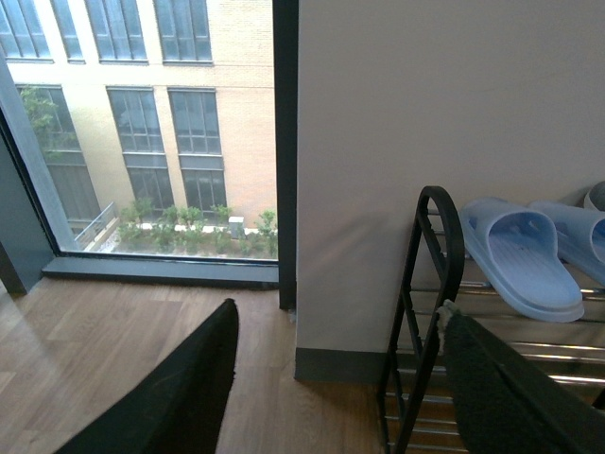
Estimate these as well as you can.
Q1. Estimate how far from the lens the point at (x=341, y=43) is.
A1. about 18.4in

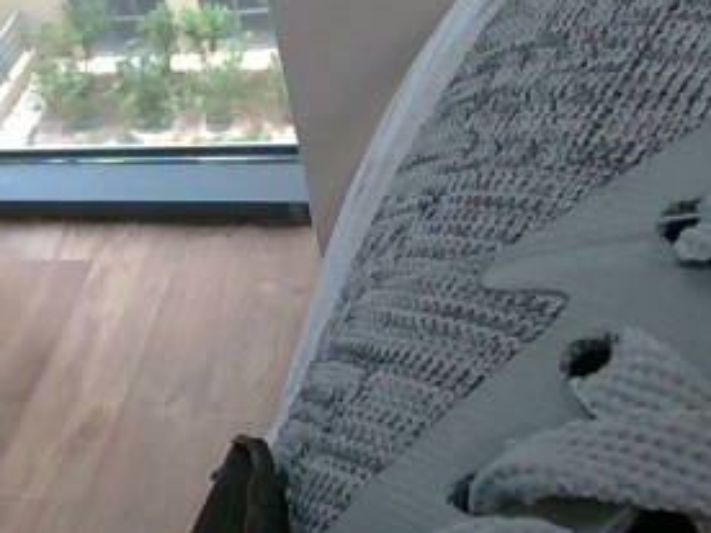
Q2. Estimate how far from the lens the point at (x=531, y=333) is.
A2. about 3.4in

